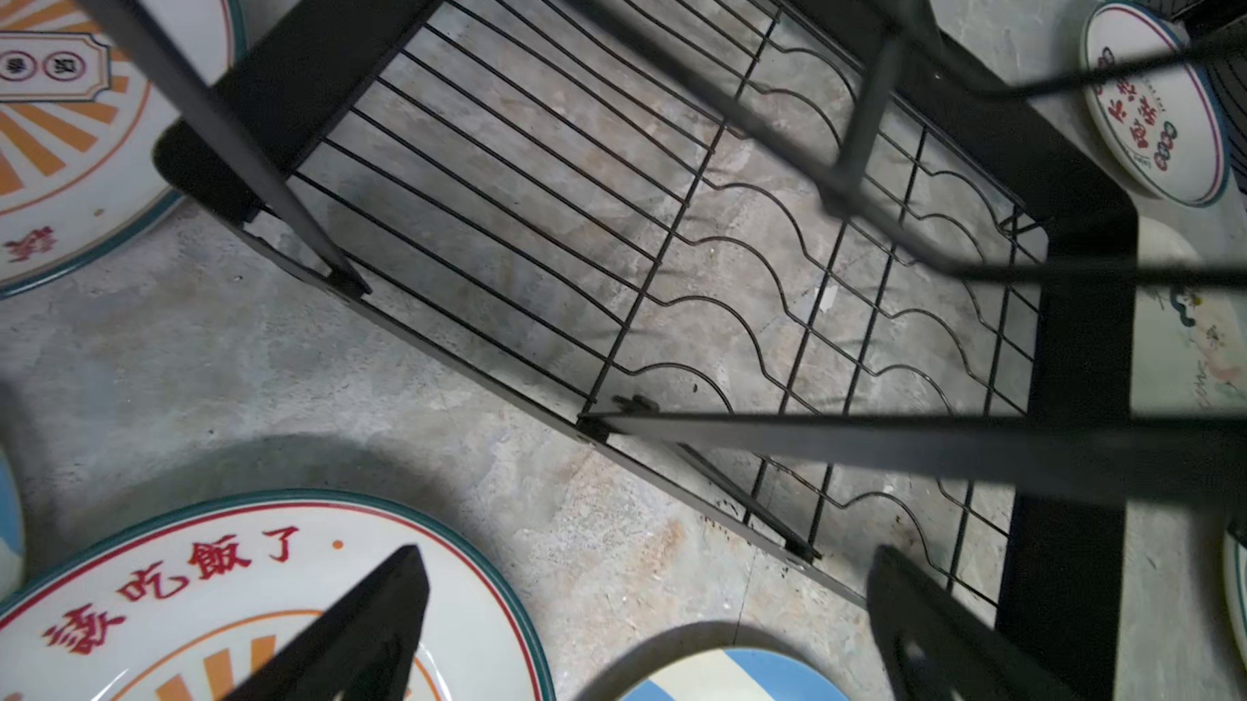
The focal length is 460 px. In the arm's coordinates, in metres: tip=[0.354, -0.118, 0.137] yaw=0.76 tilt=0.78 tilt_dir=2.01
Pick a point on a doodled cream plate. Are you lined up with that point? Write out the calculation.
Doodled cream plate: at (157, 620)
Going straight down, the gripper lands at: (559, 494)
Offset right in the picture ≈ -0.136 m
Offset up in the picture ≈ -0.031 m
Picture right, in the arm's axes = (cos(yaw), sin(yaw)) = (cos(0.76), sin(0.76)) = (0.725, 0.689)
Picture up, in the arm's axes = (-sin(yaw), cos(yaw)) = (-0.689, 0.725)
Move = offset right × picture right + offset up × picture up = -0.136 × (0.725, 0.689) + (-0.031) × (-0.689, 0.725) = (-0.077, -0.116) m
Target = tip + move = (0.354, -0.118) + (-0.077, -0.116) = (0.277, -0.234) m
Distance to move = √((-0.077)² + (-0.116)²) = 0.139 m
Lined up (within 0.02 m)? 0.139 ≥ 0.02, so no
